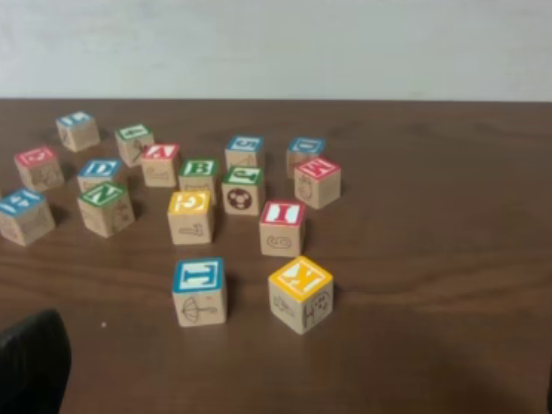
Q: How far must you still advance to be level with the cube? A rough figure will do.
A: Approx. 34cm
